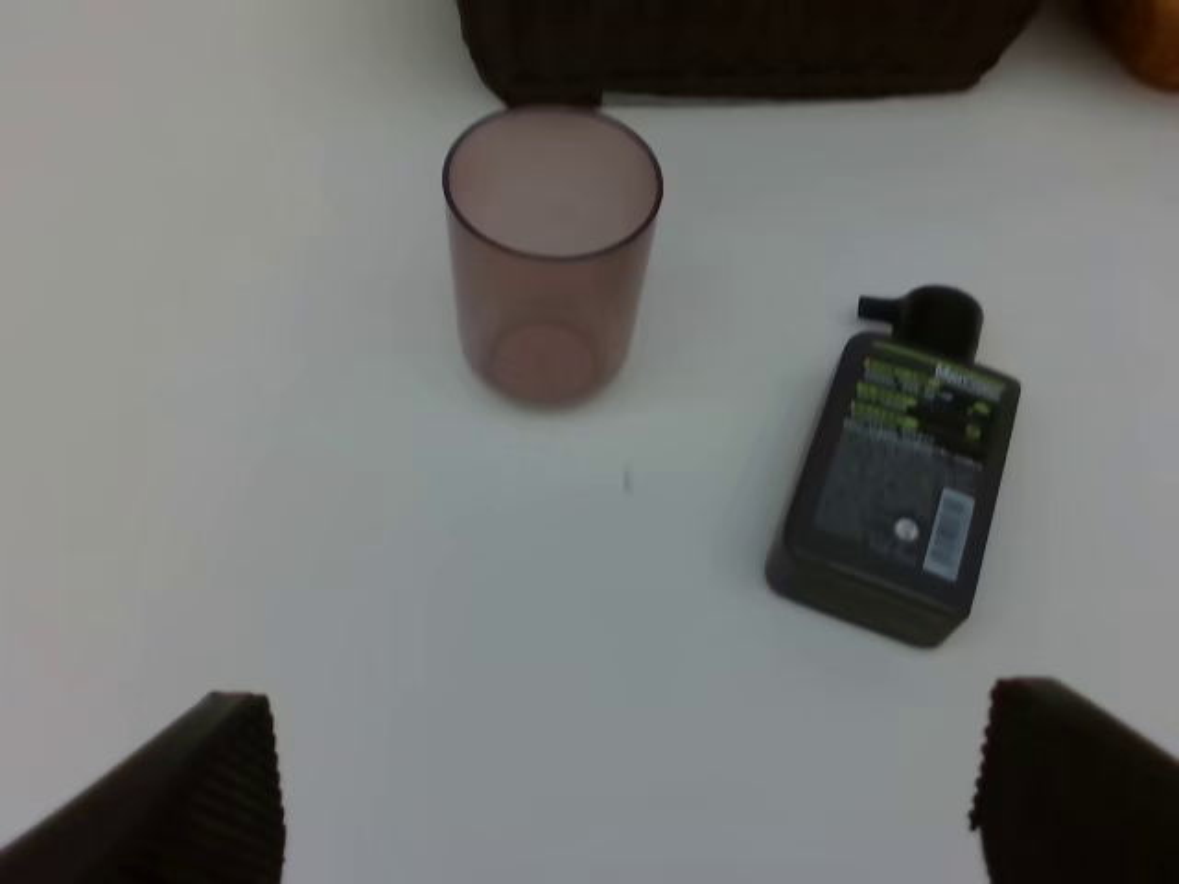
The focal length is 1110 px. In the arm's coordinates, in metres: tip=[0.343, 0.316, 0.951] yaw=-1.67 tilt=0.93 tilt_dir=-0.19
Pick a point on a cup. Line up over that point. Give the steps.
Cup: at (555, 188)
Spot straight below the gripper: below the image
Gap right in the image ≈ 0.004 m
Gap up in the image ≈ 0.239 m
Image right, in the arm's axes = (cos(yaw), sin(yaw)) = (cos(-1.67), sin(-1.67)) = (-0.099, -0.995)
Image up, in the arm's axes = (-sin(yaw), cos(yaw)) = (0.995, -0.099)
Move = gap right × image right + gap up × image up = 0.004 × (-0.099, -0.995) + 0.239 × (0.995, -0.099) = (0.237, -0.028) m
New position = tip + move = (0.343, 0.316) + (0.237, -0.028) = (0.580, 0.288) m
Distance to move = √(0.237² + (-0.028)²) = 0.239 m
Lined up already (within 0.02 m)? 0.239 ≥ 0.02, so no
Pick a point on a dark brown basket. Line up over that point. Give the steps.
Dark brown basket: at (538, 50)
Spot straight below the gripper: below the image
Gap right in the image ≈ -0.001 m
Gap up in the image ≈ 0.342 m
Image right, in the arm's axes = (cos(yaw), sin(yaw)) = (cos(-1.67), sin(-1.67)) = (-0.099, -0.995)
Image up, in the arm's axes = (-sin(yaw), cos(yaw)) = (0.995, -0.099)
Move = gap right × image right + gap up × image up = -0.001 × (-0.099, -0.995) + 0.342 × (0.995, -0.099) = (0.340, -0.033) m
New position = tip + move = (0.343, 0.316) + (0.340, -0.033) = (0.683, 0.283) m
Distance to move = √(0.340² + (-0.033)²) = 0.342 m
Lined up already (within 0.02 m)? 0.342 ≥ 0.02, so no
